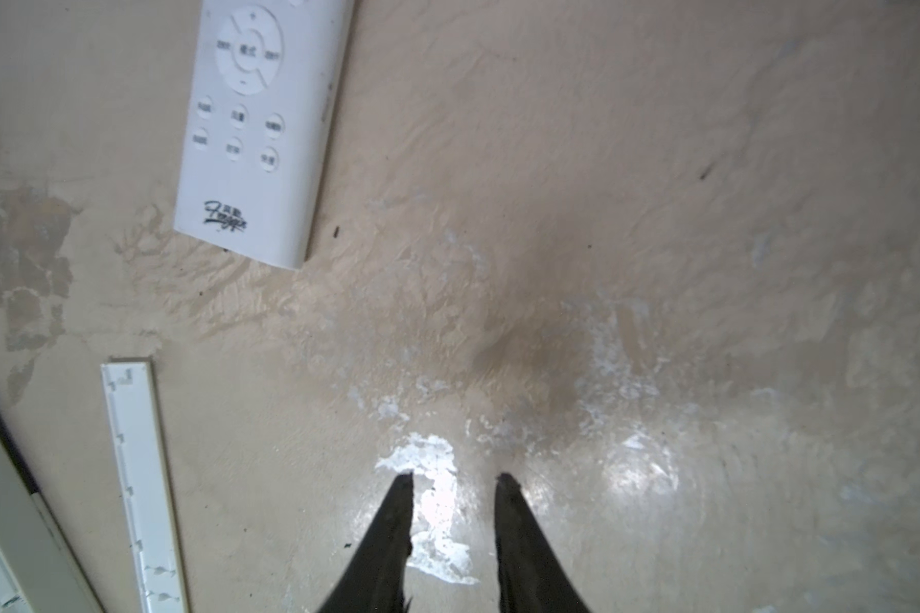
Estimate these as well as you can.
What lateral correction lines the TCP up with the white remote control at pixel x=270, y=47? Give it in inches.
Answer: left by 2.4
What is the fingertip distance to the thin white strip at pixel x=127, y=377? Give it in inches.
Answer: 6.8
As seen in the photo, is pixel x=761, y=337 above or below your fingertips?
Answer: above
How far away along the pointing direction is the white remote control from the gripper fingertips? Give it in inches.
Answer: 3.1
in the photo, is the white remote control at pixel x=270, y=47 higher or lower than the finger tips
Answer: higher
